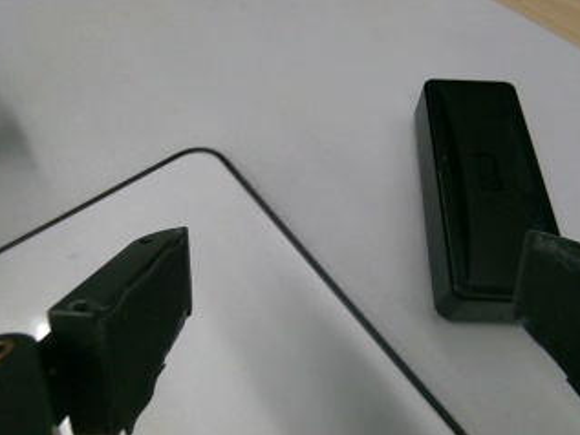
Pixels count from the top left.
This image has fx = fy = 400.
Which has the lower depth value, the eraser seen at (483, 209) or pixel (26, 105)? The eraser seen at (483, 209).
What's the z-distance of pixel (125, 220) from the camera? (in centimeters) 20.3 cm.
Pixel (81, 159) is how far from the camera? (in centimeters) 23.1 cm.
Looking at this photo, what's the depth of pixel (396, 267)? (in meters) 0.185 m.
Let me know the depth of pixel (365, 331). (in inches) 6.6 in.
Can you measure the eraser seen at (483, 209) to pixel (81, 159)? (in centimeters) 21.4 cm.
